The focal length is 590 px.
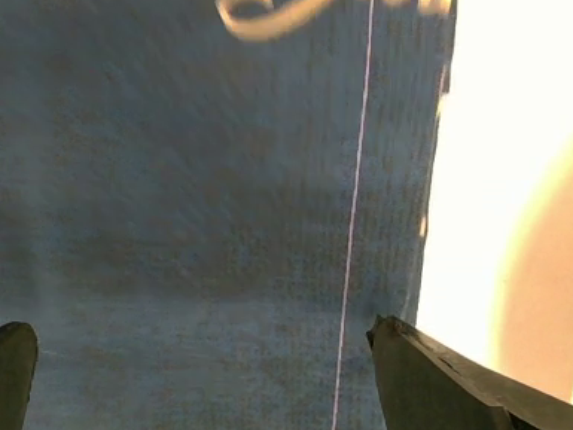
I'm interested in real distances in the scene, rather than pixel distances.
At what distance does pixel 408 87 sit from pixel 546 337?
8.3cm

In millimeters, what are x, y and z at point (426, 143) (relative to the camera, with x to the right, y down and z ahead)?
(33, -17, 148)

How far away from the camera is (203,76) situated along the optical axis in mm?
137

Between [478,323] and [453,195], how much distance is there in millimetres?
39

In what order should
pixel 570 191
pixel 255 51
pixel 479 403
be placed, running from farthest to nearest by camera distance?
pixel 570 191 > pixel 255 51 > pixel 479 403

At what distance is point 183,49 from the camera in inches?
5.30

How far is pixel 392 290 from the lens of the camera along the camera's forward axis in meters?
0.16

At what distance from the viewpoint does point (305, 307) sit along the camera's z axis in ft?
0.53

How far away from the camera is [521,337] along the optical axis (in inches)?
6.72

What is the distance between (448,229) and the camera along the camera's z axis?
0.514 feet

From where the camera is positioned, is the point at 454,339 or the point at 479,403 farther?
the point at 454,339

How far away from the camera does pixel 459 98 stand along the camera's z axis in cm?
14.5

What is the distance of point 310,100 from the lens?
14.2cm

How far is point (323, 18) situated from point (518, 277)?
3.38 inches

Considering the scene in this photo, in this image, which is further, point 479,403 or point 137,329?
point 137,329

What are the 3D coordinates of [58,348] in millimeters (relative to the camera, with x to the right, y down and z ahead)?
(-64, 37, 157)

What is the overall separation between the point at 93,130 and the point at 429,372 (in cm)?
9.2

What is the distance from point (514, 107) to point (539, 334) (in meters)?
0.07

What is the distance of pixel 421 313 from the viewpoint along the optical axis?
16.5 centimetres

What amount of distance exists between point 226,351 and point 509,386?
8.4 centimetres

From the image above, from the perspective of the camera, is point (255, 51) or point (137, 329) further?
point (137, 329)

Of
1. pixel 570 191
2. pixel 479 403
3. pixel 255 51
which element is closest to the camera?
pixel 479 403

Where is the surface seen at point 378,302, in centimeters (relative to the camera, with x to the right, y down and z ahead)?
(2.5, 2.4, 16.2)
